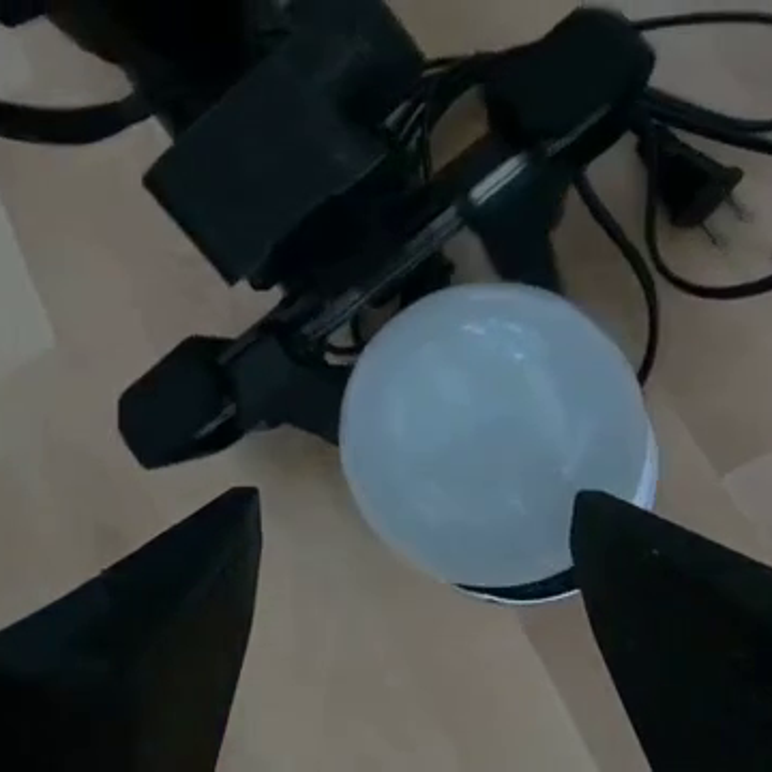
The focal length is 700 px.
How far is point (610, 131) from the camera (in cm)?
19.3
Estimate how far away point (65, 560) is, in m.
0.304
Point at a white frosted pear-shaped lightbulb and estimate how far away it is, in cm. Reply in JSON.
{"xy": [498, 425], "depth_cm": 13.4}
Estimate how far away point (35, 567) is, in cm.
30.7
